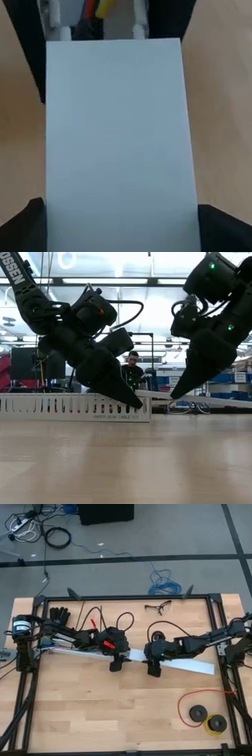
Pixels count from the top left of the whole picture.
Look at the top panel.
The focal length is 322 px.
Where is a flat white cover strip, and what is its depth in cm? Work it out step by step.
Location: (114, 162)
Edges: (46, 183), (195, 183)
Apparent size = 195 - 46 = 149 px
Real size ≈ 5.1 cm
Distance from the camera = focal length · real size / apparent size = 322 · 5.1 / 149 = 11.0 cm
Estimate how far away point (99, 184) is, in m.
0.110
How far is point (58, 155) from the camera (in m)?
0.113
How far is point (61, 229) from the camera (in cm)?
10.6
